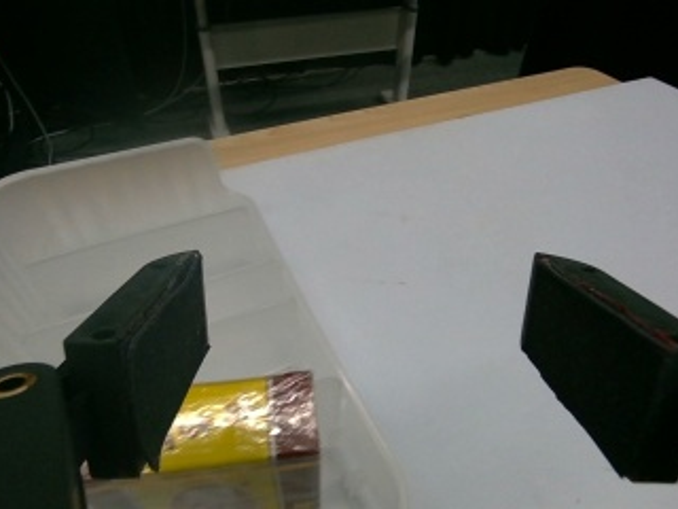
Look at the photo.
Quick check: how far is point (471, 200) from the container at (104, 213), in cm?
27.6 cm
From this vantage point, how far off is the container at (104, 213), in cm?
27.2 cm
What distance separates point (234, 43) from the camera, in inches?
55.2 in
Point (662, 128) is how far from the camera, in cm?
48.3 cm
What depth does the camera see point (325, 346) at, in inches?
9.9 in
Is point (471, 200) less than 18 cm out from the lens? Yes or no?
No
